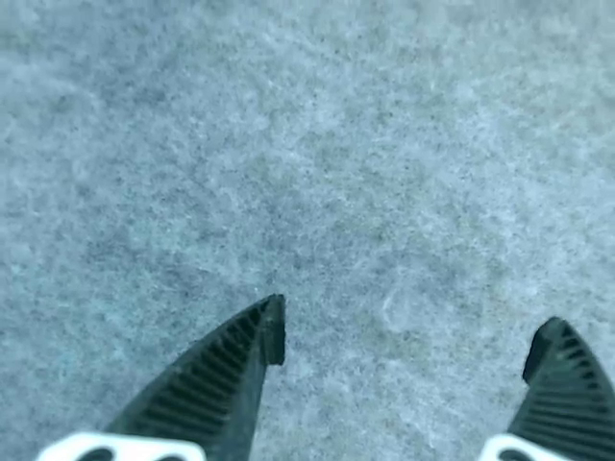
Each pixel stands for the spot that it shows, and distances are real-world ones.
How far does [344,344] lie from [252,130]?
7.7cm

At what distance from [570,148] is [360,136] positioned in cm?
7.5

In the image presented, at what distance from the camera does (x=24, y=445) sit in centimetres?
12.7

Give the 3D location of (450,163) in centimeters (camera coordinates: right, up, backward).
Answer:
(4.5, 2.3, -14.8)

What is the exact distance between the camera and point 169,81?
5.85 inches

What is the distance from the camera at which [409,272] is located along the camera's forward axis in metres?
0.141

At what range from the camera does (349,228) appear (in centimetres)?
14.3

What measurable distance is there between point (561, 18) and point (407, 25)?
0.060m

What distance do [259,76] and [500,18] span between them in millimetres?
92

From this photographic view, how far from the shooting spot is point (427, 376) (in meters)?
0.137

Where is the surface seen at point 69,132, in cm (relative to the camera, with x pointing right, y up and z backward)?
(-8.2, 3.3, -14.4)

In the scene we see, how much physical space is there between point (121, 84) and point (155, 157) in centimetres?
2.9

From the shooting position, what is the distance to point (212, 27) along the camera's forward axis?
0.153m

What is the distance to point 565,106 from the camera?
15.7 centimetres

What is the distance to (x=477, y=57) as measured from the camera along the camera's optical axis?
0.520ft

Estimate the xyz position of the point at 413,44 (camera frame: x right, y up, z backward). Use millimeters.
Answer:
(35, 68, -157)

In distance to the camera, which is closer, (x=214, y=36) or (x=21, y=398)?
(x=21, y=398)

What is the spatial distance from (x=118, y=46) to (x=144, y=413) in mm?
125

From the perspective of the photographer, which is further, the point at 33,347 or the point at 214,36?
the point at 214,36

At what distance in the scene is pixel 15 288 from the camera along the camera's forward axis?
13.5 centimetres
